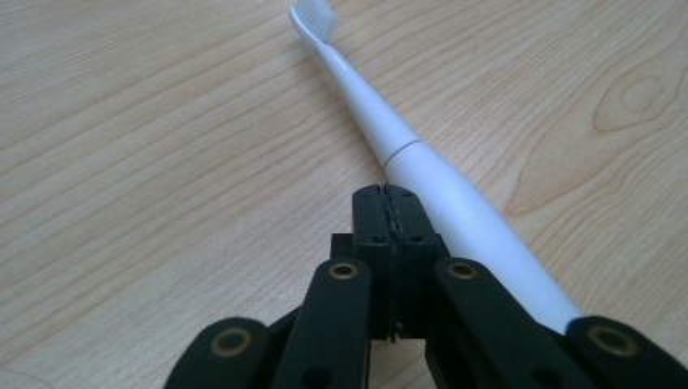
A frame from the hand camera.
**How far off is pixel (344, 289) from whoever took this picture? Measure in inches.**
2.6

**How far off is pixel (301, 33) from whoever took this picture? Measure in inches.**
5.7

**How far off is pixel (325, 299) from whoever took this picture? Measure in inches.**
2.5

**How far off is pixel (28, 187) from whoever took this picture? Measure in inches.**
4.9

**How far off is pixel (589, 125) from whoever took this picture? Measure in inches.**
5.5

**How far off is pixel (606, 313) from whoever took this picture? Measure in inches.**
4.4

